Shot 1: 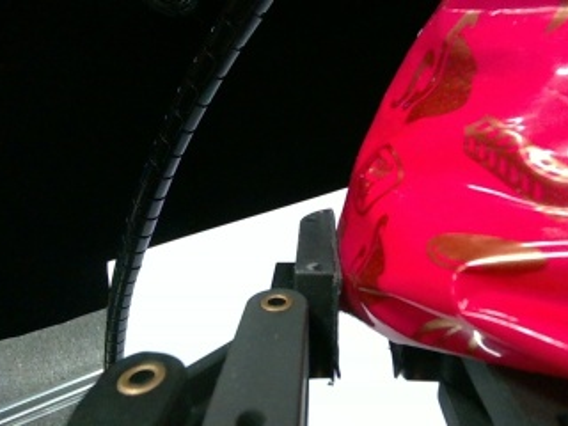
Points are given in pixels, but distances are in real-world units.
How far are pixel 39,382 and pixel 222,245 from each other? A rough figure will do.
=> around 106 cm
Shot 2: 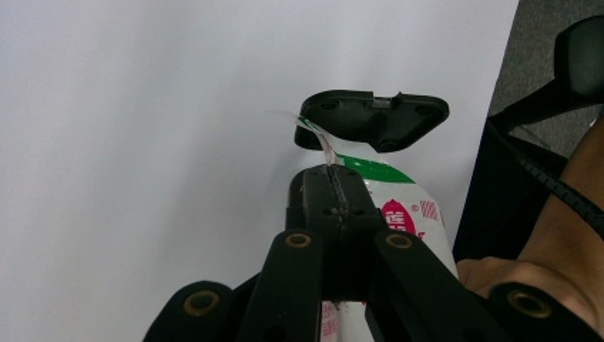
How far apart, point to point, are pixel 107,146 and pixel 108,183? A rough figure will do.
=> around 3 cm
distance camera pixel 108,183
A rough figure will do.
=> around 28 cm
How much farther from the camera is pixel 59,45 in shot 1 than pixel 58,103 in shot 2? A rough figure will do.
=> 36 cm
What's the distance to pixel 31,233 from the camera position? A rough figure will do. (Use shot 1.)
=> around 83 cm
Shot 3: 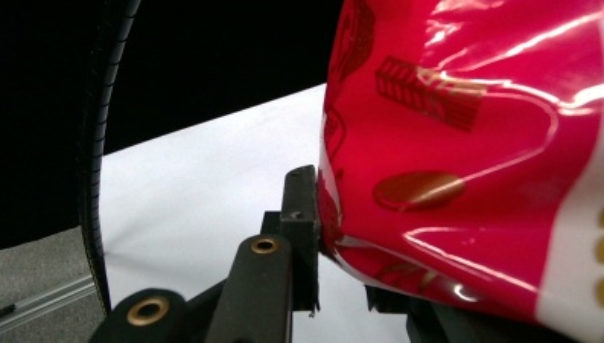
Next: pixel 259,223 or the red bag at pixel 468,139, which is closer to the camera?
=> the red bag at pixel 468,139
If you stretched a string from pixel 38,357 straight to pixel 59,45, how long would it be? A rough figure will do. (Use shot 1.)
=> around 98 cm
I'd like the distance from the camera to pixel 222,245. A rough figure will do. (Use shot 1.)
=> around 40 cm
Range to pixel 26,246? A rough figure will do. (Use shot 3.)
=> around 122 cm
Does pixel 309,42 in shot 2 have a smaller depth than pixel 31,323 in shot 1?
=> yes
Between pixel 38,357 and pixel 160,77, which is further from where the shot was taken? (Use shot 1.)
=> pixel 38,357
